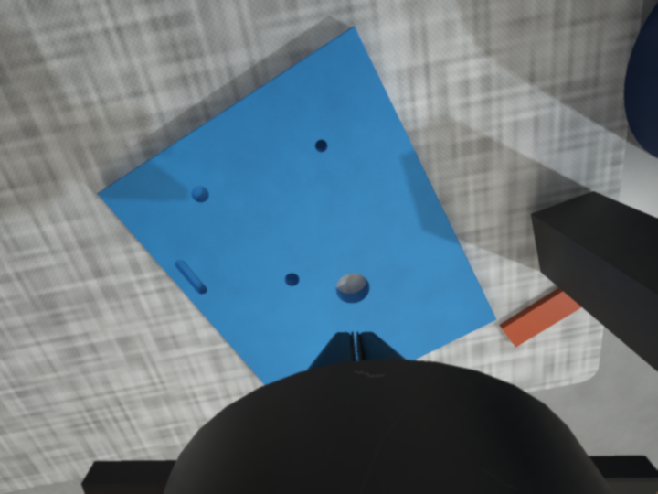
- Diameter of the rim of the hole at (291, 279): 0.007 m
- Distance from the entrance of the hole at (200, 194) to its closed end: 0.003 m
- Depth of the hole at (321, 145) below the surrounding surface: 0.007 m
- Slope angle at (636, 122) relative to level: 89°
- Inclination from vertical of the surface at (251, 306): 90°
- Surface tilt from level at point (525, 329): 0°
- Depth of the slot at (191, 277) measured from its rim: 0.004 m
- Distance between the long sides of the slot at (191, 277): 0.005 m
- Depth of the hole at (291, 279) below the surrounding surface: 0.006 m
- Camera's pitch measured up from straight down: 24°
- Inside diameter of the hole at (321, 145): 0.005 m
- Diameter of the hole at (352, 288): 0.017 m
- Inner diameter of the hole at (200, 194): 0.008 m
